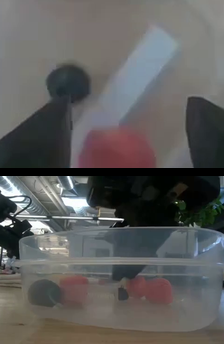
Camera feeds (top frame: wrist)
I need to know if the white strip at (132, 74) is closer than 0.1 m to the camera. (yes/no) no
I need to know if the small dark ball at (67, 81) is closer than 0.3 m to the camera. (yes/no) yes
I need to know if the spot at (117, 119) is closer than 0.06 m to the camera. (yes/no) no
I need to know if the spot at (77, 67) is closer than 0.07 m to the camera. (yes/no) no
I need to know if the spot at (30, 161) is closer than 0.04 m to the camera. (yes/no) no
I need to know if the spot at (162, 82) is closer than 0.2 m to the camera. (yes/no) yes
